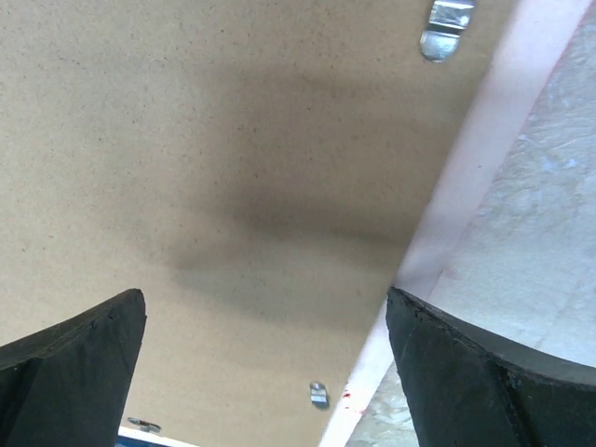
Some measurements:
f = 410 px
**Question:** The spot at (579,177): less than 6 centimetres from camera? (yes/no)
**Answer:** No

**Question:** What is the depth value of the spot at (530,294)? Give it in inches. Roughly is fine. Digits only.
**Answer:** 7

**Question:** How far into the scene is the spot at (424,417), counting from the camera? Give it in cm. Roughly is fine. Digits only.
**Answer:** 11

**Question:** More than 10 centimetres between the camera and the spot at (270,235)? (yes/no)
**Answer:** Yes

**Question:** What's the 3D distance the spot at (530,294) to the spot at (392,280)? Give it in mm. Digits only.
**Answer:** 58

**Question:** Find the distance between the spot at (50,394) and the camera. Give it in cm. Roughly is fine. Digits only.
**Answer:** 8

